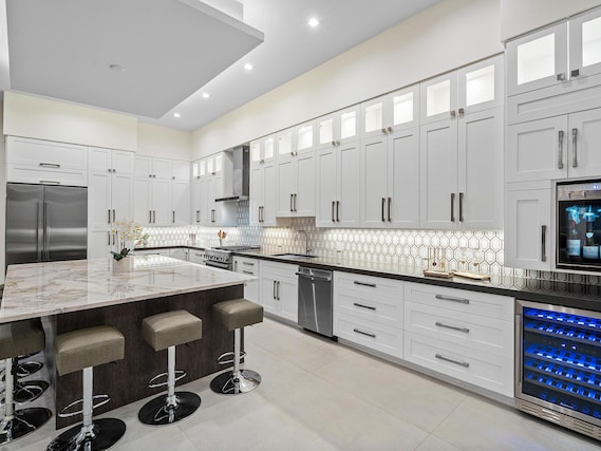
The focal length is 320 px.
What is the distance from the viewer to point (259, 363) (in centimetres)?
316

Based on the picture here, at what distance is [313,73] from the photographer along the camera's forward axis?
4.28 metres

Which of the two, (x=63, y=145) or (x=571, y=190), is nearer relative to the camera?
(x=571, y=190)

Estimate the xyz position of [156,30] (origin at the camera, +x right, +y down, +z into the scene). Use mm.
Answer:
(-1167, -1597, 2677)

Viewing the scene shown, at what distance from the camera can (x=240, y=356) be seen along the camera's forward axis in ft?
9.79

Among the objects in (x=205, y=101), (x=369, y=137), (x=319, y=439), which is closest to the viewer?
(x=319, y=439)

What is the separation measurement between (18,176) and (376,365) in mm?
5974

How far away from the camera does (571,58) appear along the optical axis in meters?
2.09

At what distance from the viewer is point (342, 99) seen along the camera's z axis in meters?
3.87

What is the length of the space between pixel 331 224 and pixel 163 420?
8.52 feet

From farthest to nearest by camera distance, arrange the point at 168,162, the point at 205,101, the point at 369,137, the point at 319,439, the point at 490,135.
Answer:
1. the point at 168,162
2. the point at 205,101
3. the point at 369,137
4. the point at 490,135
5. the point at 319,439

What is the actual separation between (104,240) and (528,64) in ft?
21.5

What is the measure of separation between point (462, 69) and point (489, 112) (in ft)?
1.67

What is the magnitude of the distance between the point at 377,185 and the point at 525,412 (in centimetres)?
231

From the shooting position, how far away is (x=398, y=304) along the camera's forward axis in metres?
2.98

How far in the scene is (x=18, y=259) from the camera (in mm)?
5149

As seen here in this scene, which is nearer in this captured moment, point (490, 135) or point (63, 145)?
point (490, 135)

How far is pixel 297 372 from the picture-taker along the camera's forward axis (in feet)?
9.78

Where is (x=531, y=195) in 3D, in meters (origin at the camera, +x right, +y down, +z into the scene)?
(1.69, -0.21, 2.26)

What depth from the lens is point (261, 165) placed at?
5238mm

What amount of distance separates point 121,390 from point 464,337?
269cm

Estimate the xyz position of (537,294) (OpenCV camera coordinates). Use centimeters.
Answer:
(163, 47, 212)

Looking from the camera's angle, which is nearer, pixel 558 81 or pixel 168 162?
pixel 558 81
